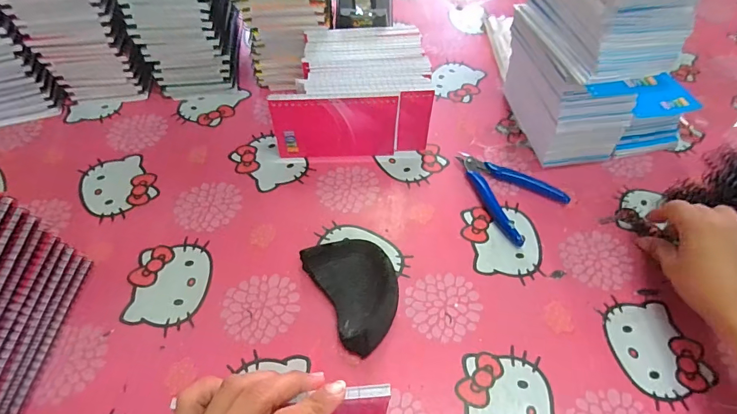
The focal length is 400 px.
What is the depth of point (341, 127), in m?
0.42
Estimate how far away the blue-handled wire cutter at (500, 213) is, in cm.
42.5
